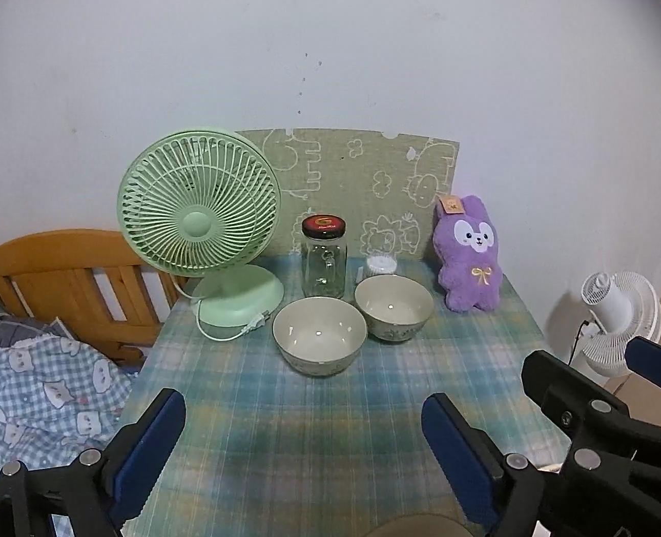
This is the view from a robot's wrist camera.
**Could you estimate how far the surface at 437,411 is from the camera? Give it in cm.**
9.8

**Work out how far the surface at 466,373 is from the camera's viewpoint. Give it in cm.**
43.2

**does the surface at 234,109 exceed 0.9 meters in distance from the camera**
no

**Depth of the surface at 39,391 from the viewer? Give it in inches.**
19.5

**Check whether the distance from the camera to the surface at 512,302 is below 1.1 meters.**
yes

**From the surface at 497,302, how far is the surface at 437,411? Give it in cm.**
54.3

